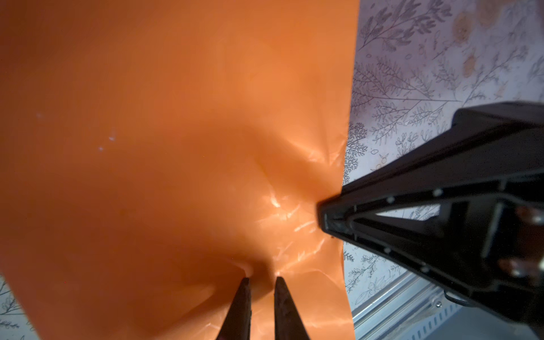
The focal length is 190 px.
Which is closer: the surface at <485, 114>, the surface at <424, 126>?
A) the surface at <485, 114>
B) the surface at <424, 126>
A
Find the depth of the surface at <230, 116>.
A) 5.1 inches
B) 2.4 inches
C) 10.9 inches
D) 23.2 inches
B
Camera-wise, the surface at <372, 328> or the surface at <237, 323>, which is closer?
A) the surface at <237, 323>
B) the surface at <372, 328>
A
What distance separates the surface at <230, 116> from the surface at <485, 114>?
A) 3.7 inches
B) 2.1 inches
A
How far from the camera would you say the surface at <95, 43> is?
A) 2.1 inches
B) 1.1 inches
A
How far is the surface at <334, 61> from me, looking through this camera?
A) 2.7 inches
B) 3.8 inches
A
